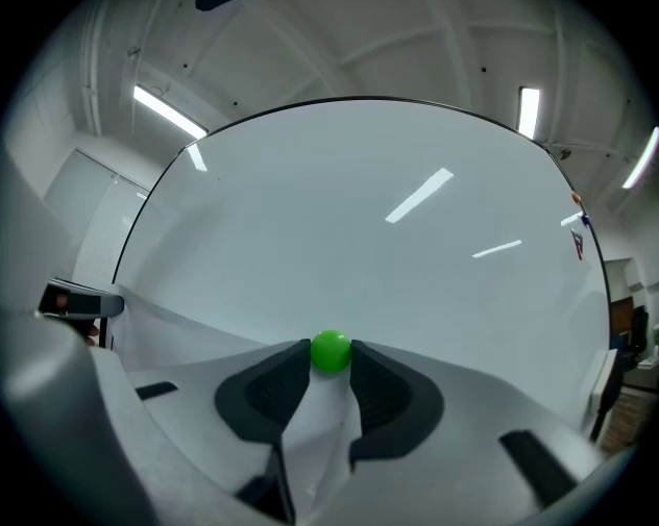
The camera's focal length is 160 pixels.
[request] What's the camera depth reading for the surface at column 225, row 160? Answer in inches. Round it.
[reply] 10 inches
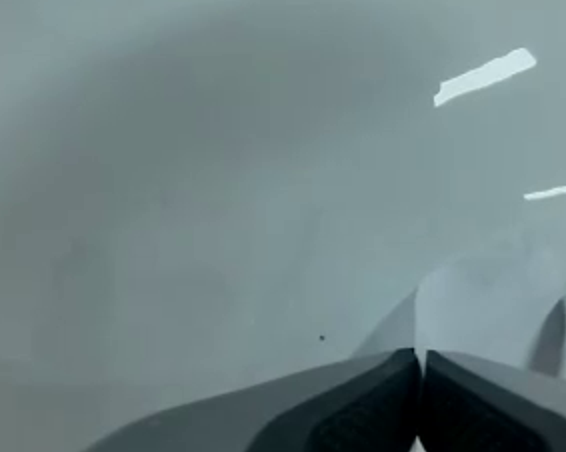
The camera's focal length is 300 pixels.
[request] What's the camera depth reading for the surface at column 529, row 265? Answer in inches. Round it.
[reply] 5 inches
